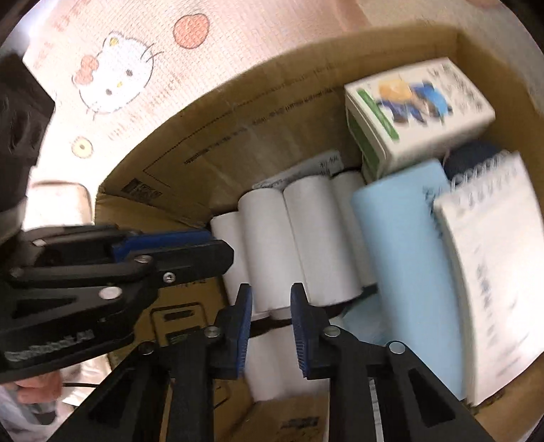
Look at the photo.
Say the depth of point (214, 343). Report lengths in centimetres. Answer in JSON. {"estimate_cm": 6.8}
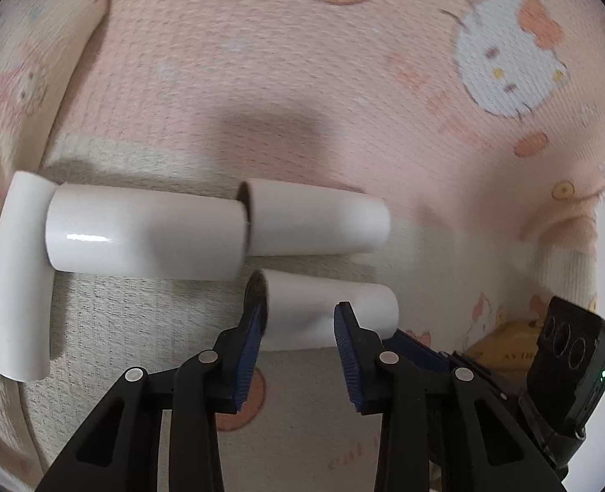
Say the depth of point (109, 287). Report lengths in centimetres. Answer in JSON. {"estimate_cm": 11.1}
